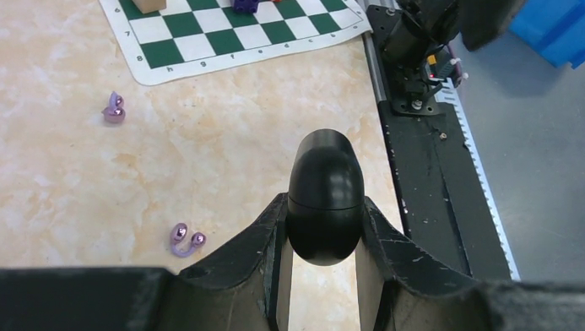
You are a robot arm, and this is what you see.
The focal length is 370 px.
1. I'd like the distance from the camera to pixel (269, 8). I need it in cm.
roughly 49.3 cm
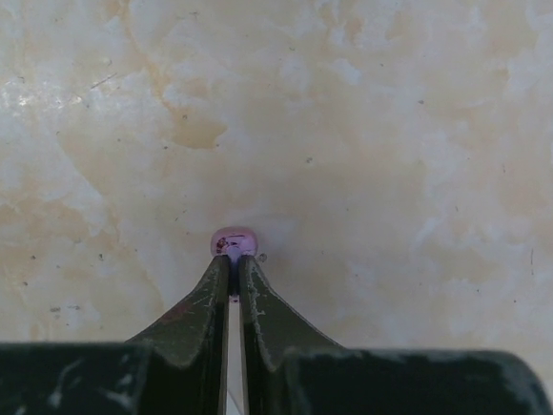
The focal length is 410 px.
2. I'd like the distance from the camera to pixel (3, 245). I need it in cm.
roughly 14.7 cm
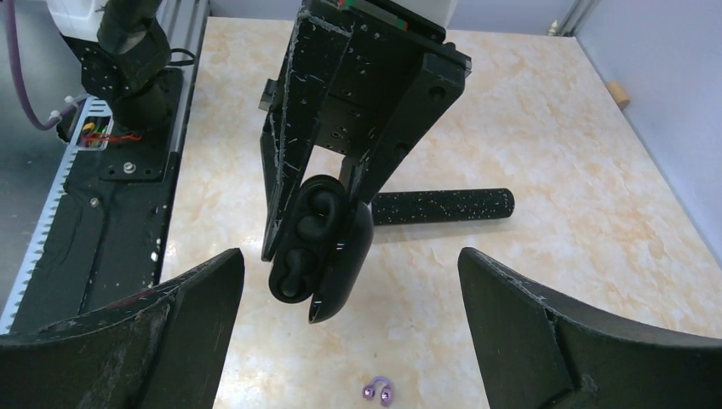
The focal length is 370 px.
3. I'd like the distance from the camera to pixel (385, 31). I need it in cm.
roughly 14.8 cm
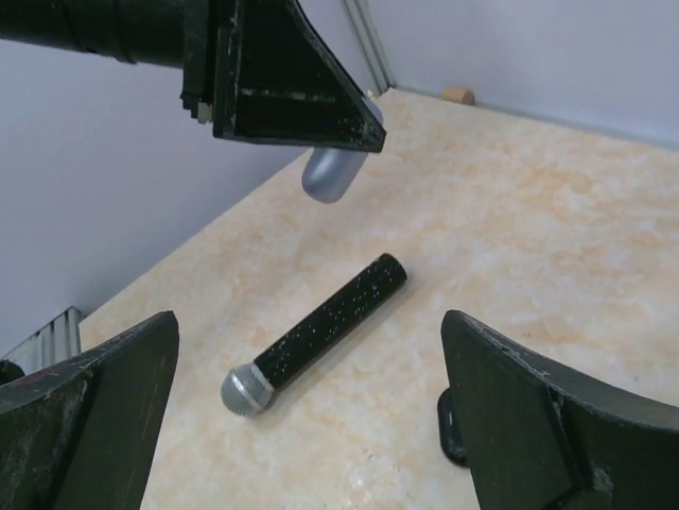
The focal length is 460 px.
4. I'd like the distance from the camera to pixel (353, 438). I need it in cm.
roughly 41.0 cm
